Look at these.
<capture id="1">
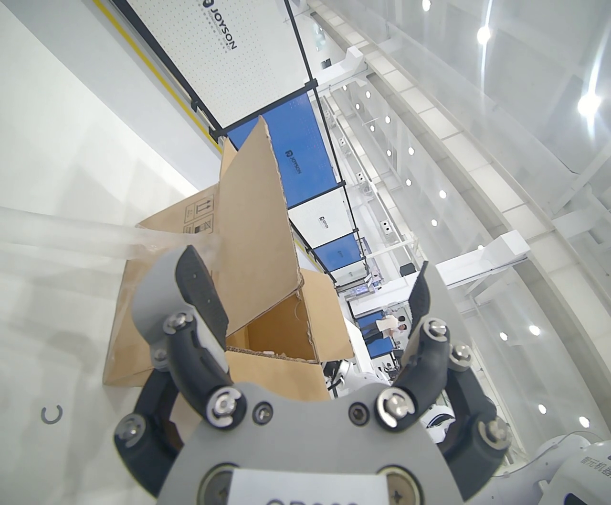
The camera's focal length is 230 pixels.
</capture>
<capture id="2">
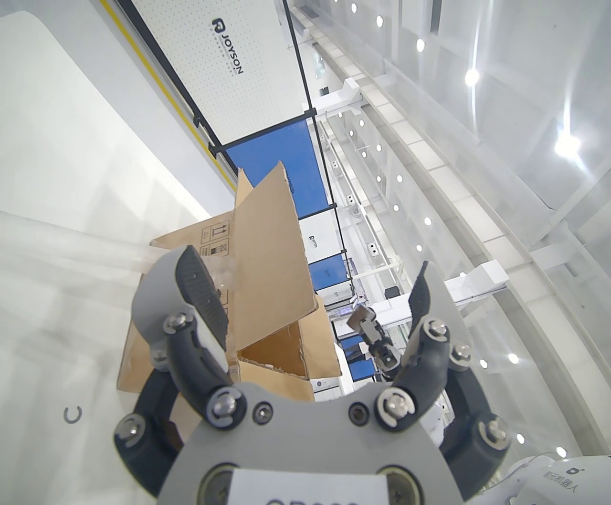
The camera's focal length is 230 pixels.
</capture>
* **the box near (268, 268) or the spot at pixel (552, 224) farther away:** the spot at pixel (552, 224)
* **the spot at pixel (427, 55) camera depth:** 4.74 m
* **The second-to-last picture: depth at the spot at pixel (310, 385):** 0.35 m
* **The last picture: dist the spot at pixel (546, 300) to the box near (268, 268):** 5.63 m
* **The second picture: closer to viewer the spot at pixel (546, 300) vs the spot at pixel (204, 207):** the spot at pixel (204, 207)
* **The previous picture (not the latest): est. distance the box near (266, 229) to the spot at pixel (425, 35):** 7.08 m
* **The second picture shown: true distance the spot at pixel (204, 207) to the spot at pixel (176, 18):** 1.37 m
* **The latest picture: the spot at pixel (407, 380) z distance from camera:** 0.07 m
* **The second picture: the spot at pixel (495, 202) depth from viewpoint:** 4.53 m
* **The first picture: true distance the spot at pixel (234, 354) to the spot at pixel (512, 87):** 5.77 m
